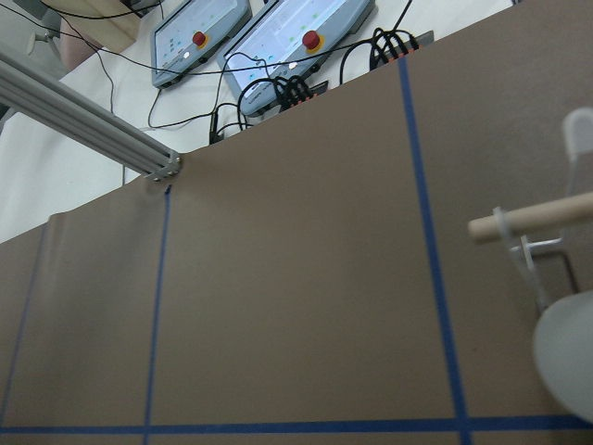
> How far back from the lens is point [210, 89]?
roughly 91.2 centimetres
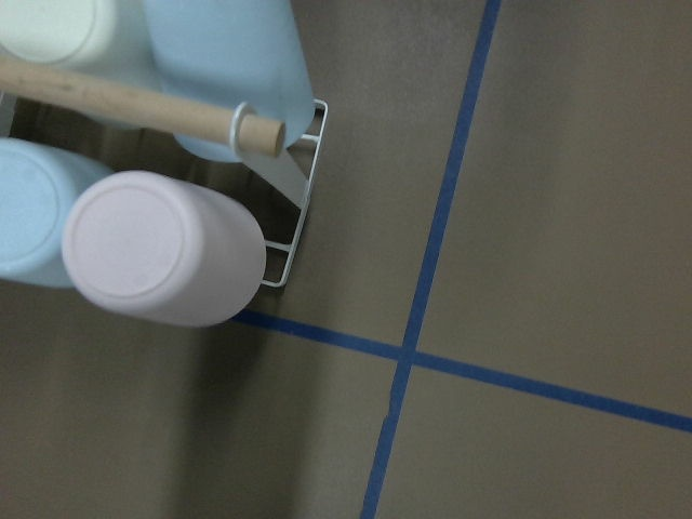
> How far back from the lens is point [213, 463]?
roughly 34.9 centimetres
